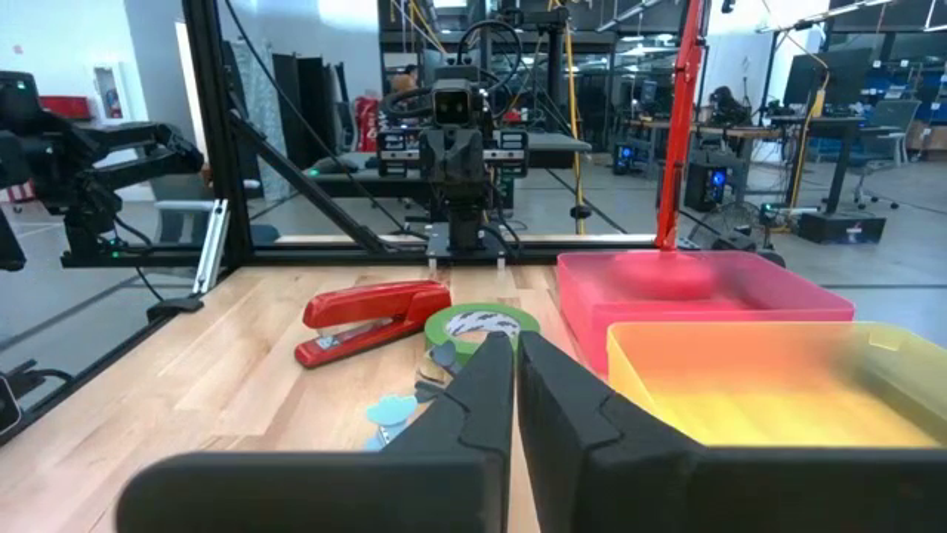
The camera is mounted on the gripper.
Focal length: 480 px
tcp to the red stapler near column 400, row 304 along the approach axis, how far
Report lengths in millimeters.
378 mm
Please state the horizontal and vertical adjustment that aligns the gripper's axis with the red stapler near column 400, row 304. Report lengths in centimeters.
Left by 8.6 cm; down by 16.2 cm
